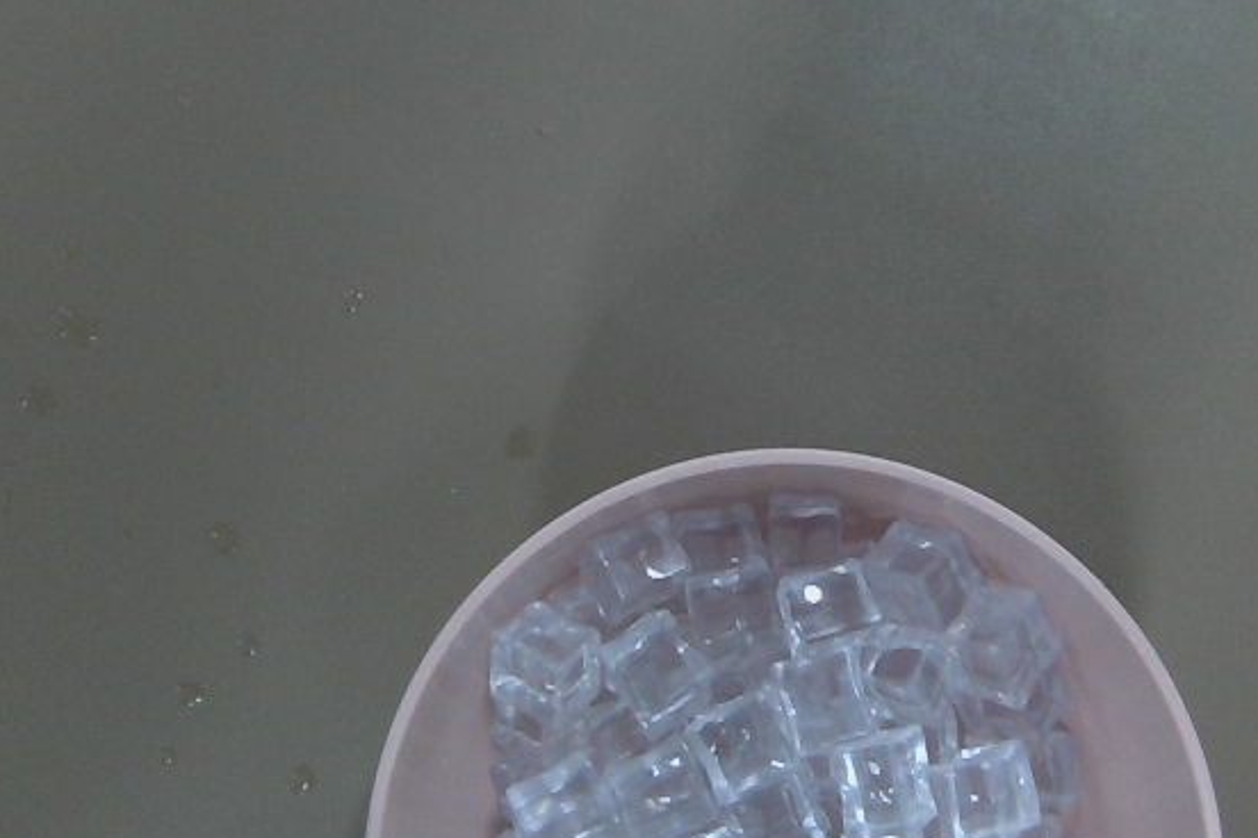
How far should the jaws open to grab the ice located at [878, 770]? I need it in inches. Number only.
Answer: 0.9
